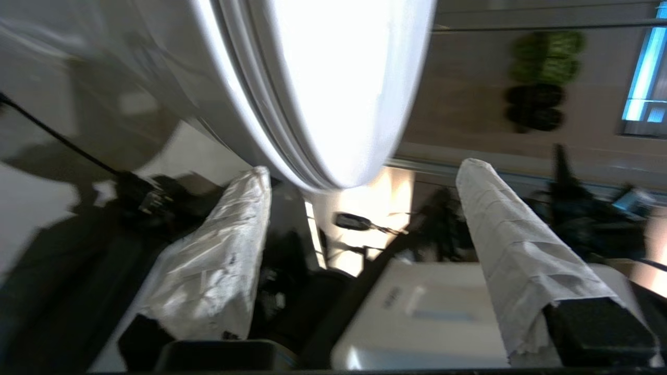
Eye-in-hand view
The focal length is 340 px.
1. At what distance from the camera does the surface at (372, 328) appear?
Looks like 0.370 meters.
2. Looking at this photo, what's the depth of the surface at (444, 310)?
The camera is 0.370 meters from the surface at (444, 310).
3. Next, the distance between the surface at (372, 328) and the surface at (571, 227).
My estimate is 0.405 meters.
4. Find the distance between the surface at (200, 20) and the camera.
Around 0.184 meters.
